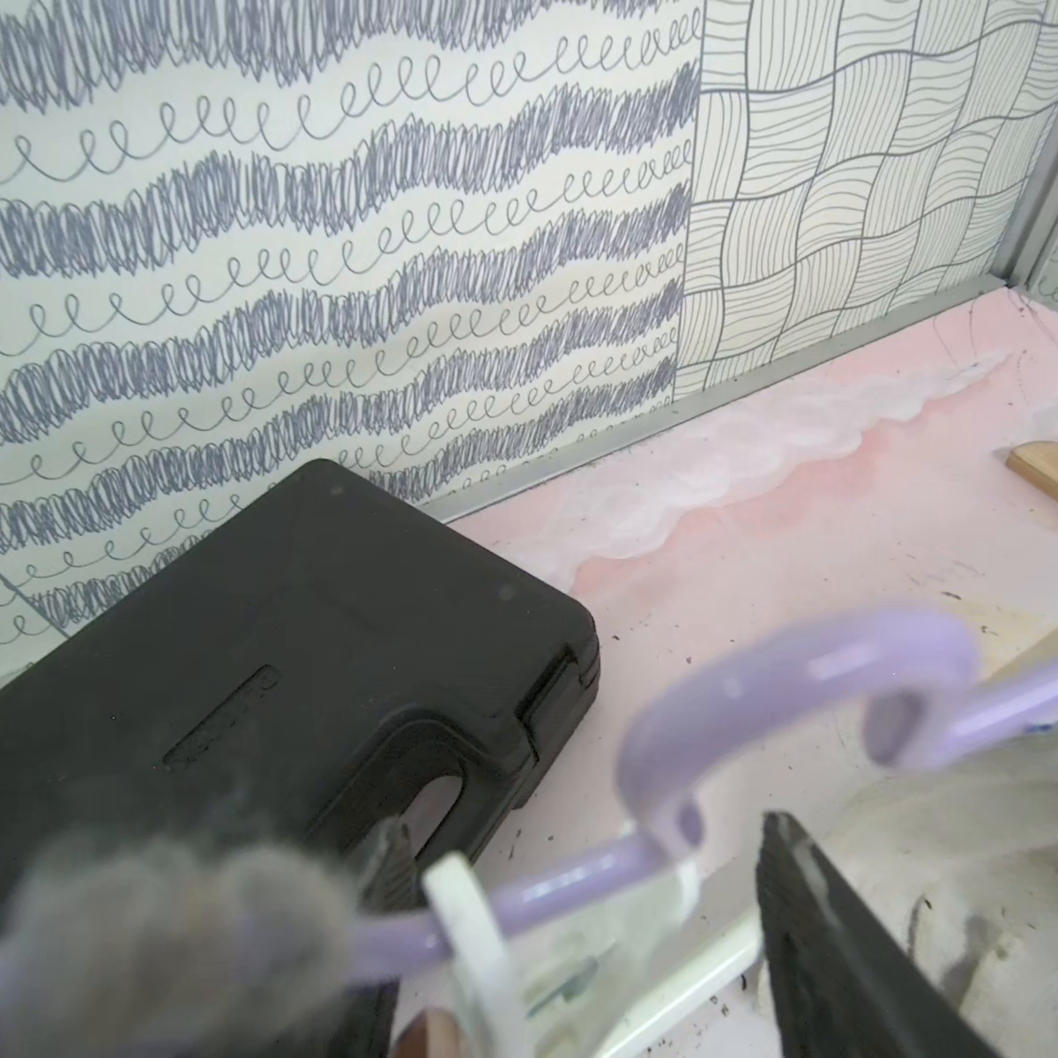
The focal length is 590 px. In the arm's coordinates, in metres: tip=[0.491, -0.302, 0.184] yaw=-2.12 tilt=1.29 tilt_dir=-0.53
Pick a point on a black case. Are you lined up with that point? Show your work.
Black case: at (340, 659)
Going straight down, the gripper lands at: (608, 1028)
Gap right in the image ≈ -0.102 m
Gap up in the image ≈ 0.101 m
Image right, in the arm's axes = (cos(yaw), sin(yaw)) = (cos(-2.12), sin(-2.12)) = (-0.522, -0.853)
Image up, in the arm's axes = (-sin(yaw), cos(yaw)) = (0.853, -0.522)
Move = gap right * image right + gap up * image up = -0.102 * (-0.522, -0.853) + 0.101 * (0.853, -0.522) = (0.139, 0.034) m
Target = tip + move = (0.491, -0.302) + (0.139, 0.034) = (0.630, -0.268) m
Length of the move = sqrt(0.139^2 + 0.034^2) = 0.143 m
Lined up (within 0.02 m)? 0.143 >= 0.02, so no
